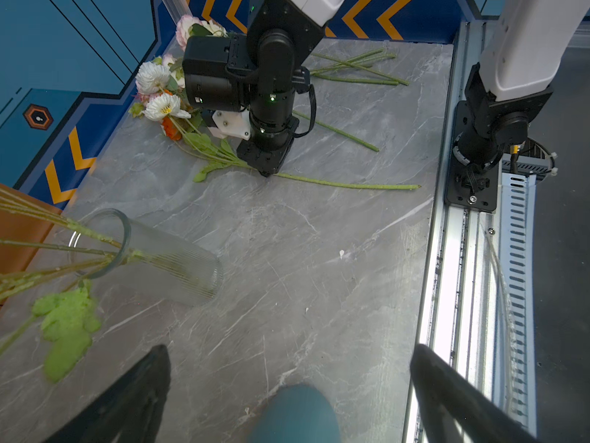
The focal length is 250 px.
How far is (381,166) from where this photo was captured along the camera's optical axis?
1.463ft

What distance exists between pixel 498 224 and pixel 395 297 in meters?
0.190

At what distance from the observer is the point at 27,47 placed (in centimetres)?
44.4

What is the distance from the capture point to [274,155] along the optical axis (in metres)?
0.371

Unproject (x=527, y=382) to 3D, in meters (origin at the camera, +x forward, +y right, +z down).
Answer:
(0.313, 0.286, 0.184)

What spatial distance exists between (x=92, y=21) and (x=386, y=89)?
0.652 meters

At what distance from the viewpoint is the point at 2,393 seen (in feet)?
1.350

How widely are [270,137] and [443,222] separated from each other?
11.69 inches

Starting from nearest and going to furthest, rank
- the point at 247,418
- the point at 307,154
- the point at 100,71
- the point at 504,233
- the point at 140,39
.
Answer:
1. the point at 247,418
2. the point at 504,233
3. the point at 307,154
4. the point at 100,71
5. the point at 140,39

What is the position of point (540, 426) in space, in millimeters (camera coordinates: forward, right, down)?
(299, 286, 222)

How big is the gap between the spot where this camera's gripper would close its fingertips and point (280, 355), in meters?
0.303

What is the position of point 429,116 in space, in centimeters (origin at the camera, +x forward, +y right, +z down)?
(46.7, 25.3, -18.6)

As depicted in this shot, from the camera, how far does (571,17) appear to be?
0.218 meters

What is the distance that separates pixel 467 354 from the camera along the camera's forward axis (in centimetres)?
33.5

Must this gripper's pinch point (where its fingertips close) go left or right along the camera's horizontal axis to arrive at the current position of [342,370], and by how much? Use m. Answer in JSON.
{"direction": "right", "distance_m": 0.068}

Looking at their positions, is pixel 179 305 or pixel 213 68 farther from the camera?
pixel 179 305

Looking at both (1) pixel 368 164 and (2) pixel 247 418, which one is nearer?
(2) pixel 247 418

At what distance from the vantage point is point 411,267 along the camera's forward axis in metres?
0.380

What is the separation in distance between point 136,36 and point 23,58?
0.262m

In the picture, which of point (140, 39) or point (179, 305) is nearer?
point (179, 305)

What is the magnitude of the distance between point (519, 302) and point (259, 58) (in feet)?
1.426

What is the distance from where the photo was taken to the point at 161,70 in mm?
484

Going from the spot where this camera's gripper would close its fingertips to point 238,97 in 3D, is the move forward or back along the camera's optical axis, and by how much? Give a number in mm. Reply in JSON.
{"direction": "forward", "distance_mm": 183}

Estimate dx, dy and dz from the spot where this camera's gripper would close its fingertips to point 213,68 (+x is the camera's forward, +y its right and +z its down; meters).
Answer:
(0.160, -0.083, -0.199)

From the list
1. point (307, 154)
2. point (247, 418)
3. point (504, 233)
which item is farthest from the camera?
point (307, 154)

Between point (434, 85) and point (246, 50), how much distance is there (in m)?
0.418

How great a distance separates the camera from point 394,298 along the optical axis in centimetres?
37.0
